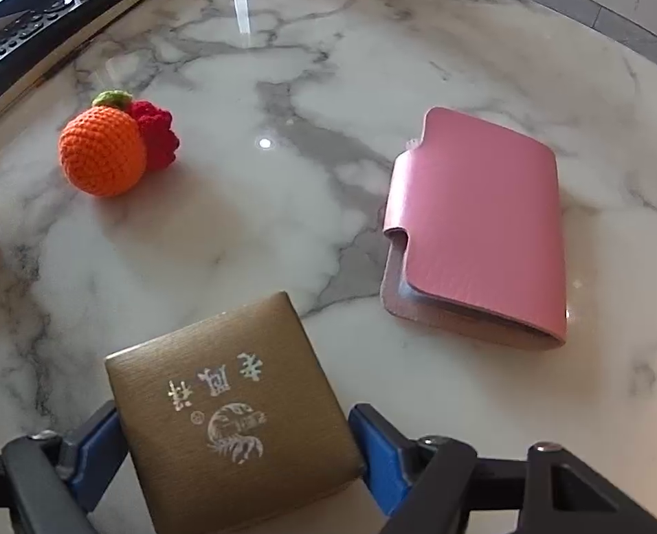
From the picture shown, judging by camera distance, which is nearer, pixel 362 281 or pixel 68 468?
pixel 68 468

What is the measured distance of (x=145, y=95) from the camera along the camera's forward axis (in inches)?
10.48

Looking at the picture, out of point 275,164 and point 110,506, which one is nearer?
point 110,506

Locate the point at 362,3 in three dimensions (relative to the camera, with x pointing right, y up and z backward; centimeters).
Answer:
(2.9, 18.1, -32.5)

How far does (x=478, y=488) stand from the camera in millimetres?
88

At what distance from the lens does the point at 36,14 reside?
0.28 m

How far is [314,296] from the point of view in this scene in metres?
0.20

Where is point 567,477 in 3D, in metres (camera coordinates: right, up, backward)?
(0.046, -0.038, -0.083)

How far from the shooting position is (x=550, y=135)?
0.26 metres

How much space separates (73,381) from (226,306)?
2.61 inches

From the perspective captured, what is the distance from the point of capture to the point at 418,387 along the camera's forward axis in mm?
180

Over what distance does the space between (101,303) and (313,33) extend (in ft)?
0.70

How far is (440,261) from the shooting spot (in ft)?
0.60

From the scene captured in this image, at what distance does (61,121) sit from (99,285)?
0.12 m

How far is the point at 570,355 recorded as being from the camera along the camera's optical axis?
189 mm

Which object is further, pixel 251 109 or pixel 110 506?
pixel 251 109

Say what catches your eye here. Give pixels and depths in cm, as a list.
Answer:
- crocheted orange (106,152): 19.7 cm
- marble table (353,56): 28.7 cm
- brown square box (229,420): 11.4 cm
- pink wallet (480,225): 19.5 cm

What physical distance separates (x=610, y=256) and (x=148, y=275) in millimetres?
207
